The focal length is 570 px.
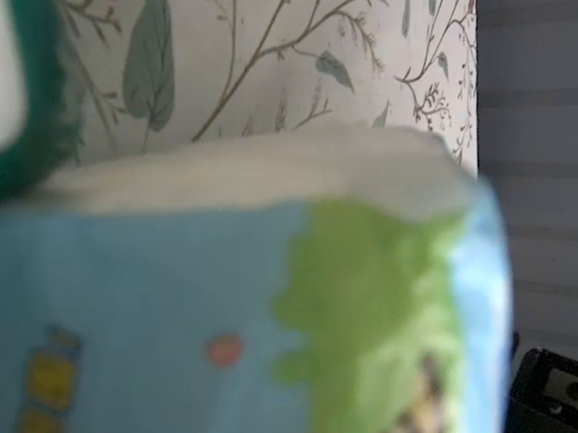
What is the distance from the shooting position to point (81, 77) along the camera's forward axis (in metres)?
0.116

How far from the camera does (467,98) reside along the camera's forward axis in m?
0.412

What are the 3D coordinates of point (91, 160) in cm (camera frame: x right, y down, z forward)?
(-4.0, -1.0, 11.8)

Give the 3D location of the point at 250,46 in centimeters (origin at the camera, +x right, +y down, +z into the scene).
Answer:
(-1.1, -4.3, 16.9)

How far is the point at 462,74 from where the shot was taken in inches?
15.29

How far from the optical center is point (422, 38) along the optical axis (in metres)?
0.311

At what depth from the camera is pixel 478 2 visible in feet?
1.471

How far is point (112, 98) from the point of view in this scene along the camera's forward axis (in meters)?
0.124

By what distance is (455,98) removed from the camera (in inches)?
14.85

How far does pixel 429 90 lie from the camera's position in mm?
329

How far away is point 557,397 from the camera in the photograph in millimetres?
167
